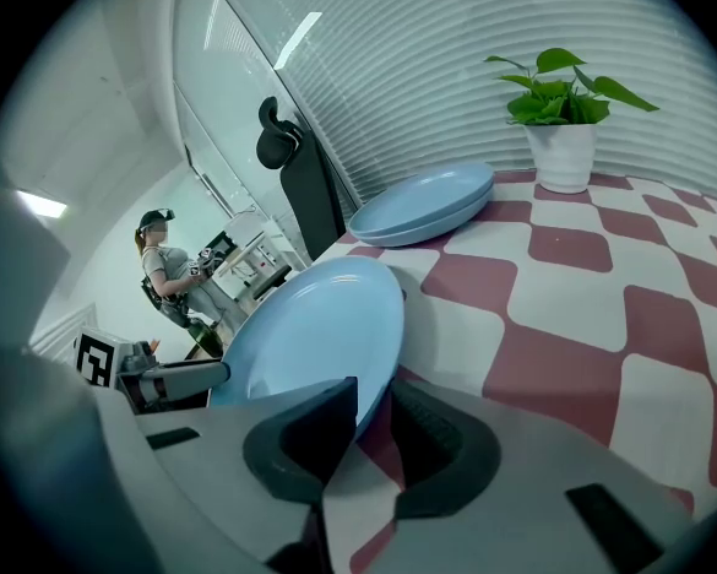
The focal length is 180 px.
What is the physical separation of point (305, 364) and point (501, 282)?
197mm

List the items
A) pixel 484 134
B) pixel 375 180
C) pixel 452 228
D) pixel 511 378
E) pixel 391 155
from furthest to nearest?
pixel 375 180 → pixel 391 155 → pixel 484 134 → pixel 452 228 → pixel 511 378

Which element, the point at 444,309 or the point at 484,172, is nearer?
the point at 444,309

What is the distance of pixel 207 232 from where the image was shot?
2657 mm

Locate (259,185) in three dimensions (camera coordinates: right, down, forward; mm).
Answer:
(-684, -685, 1094)

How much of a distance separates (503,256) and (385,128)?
1.550 feet

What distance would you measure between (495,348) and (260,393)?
222 mm

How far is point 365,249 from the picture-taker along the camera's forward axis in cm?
30.3

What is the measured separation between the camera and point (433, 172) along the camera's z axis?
12.68 inches

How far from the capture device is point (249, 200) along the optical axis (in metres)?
1.41

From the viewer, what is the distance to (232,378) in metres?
0.19

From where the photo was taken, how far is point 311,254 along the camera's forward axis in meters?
0.86

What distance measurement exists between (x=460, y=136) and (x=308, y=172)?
39.8cm

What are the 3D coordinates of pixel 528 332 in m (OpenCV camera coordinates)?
(0.116, 0.032, 0.095)

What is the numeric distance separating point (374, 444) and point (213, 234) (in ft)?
12.44

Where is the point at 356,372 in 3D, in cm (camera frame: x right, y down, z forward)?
(-0.3, 6.9, 14.1)

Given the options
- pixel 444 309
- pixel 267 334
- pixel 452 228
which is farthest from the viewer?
pixel 267 334

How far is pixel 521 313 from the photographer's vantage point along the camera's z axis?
107 mm

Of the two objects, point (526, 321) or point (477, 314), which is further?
point (477, 314)

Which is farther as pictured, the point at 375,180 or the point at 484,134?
the point at 375,180

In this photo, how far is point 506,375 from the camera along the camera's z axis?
0.09 m

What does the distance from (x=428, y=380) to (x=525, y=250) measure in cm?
15.5

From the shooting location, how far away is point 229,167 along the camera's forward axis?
1165 mm
